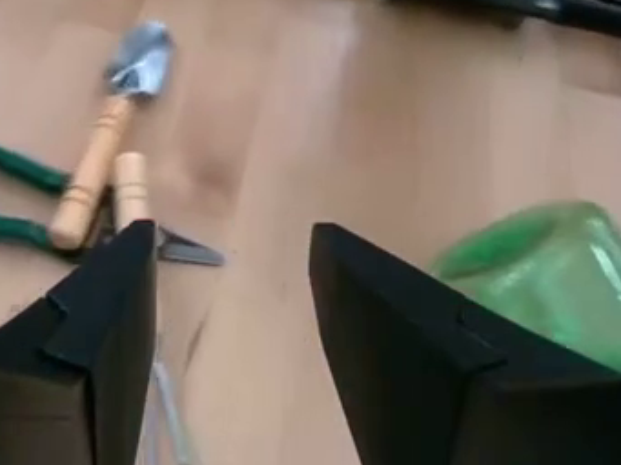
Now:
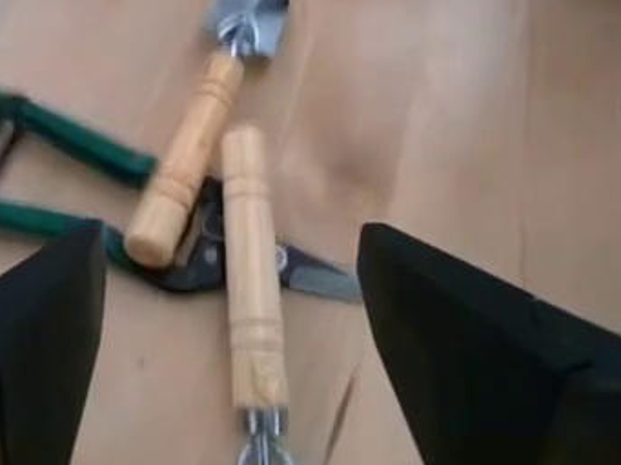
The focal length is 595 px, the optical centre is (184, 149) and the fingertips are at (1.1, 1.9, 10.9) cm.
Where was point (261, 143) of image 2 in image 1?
[143, 161]
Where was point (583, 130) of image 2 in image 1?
[375, 139]
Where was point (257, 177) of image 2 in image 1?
[140, 185]
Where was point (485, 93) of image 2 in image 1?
[309, 115]
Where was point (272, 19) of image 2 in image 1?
[154, 67]
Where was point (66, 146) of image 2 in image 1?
[6, 169]
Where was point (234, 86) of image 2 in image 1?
[125, 119]
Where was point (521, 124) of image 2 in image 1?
[333, 138]
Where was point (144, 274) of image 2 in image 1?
[61, 254]
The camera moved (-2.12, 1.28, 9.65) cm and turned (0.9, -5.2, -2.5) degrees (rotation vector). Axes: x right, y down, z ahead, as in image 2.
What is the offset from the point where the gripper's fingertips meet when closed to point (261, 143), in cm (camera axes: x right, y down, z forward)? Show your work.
In image 1: (143, 161)
Lens distortion: small
With the camera's turn undone = (143, 161) rotated by (-0.9, 5.2, 2.5) degrees = (196, 170)
Shift in x = 196 - 261 = -65 px
Pixels from centre = 196 - 184 = 12 px
Depth = (focal length × move right - pixels from centre × move ahead) / shift = (595 × (-2.12) - 12 × 9.65) / (-65) = (-1261.4 - 115.8) / (-65) = -1377.2 / (-65) = 21.2 cm
Right of the camera = (x - centre x) × depth / focal length = (261 - 184) × 21.2 / 595 = 2.7 cm
Down from the camera = (y - centre y) × depth / focal length = (143 - 149) × 21.2 / 595 = -0.2 cm
From the fingertips = (right, down, depth) - fingertips = (2.7, -0.2, 21.2) - (1.1, 1.9, 10.9) = (1.6, -2.1, 10.3) cm
Between the fingers? no
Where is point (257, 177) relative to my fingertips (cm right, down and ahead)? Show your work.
In image 1: (140, 185)
Lens distortion: small
With the camera's turn undone = (140, 185) rotated by (-0.9, 5.2, 2.5) degrees = (192, 194)
Shift in x = 192 - 257 = -65 px
Pixels from centre = 192 - 184 = 8 px
Depth = (focal length × move right - pixels from centre × move ahead) / shift = (595 × (-2.12) - 8 × 9.65) / (-65) = (-1261.4 - 77.2) / (-65) = -1338.6 / (-65) = 20.6 cm
Right of the camera = (x - centre x) × depth / focal length = (257 - 184) × 20.6 / 595 = 2.5 cm
Down from the camera = (y - centre y) × depth / focal length = (177 - 149) × 20.6 / 595 = 1.0 cm
From the fingertips = (right, down, depth) - fingertips = (2.5, 1.0, 20.6) - (1.1, 1.9, 10.9) = (1.4, -0.9, 9.7) cm
Between the fingers? no
